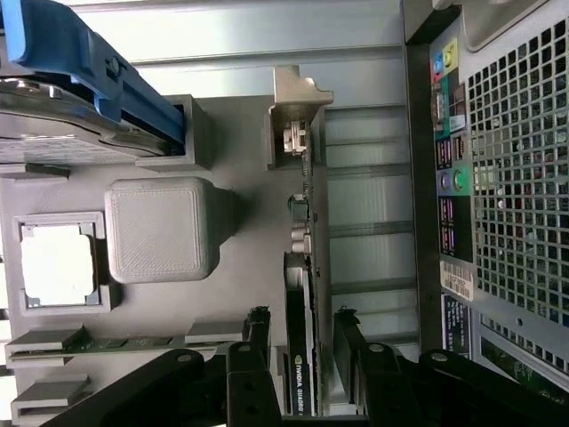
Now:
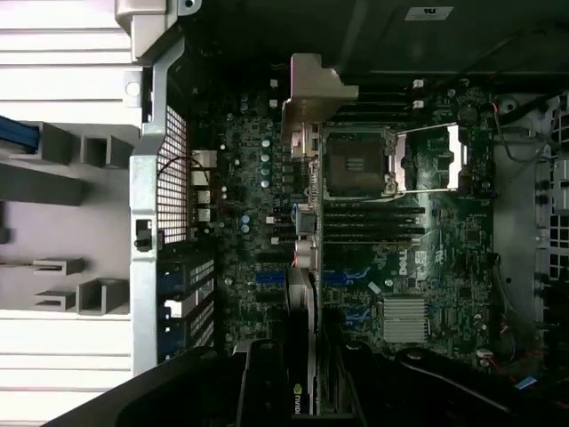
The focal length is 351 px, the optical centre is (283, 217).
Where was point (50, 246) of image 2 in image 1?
[191, 305]
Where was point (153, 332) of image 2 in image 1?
out of view
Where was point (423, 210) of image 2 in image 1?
out of view
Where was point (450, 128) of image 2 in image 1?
out of view
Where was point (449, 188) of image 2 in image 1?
out of view
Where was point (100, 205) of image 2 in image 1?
[268, 231]
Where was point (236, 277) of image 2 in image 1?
hidden
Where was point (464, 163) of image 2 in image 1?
out of view
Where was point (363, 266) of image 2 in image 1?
out of view
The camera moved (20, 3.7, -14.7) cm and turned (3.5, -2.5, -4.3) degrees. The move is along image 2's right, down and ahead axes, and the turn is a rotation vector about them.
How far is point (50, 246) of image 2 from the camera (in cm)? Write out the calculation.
In image 1: (191, 305)
Lens distortion: small
With the camera's turn undone = (191, 305) rotated by (-3.5, 2.5, 4.3) degrees = (199, 320)
Disparity in x = 199 - 50 = 149 px
Pixels from centre = 199 - 283 = -84 px
Depth = (focal length * move right - pixels from centre * move ahead) / disparity = (351 * 20 - (-84) * (-14.7)) / 149 = (7020 - 1234.8) / 149 = 5785.2 / 149 = 38.8 cm
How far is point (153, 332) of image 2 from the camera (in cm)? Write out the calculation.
In image 1: out of view, so can't triangulate
Estimated depth: about 21.3 cm
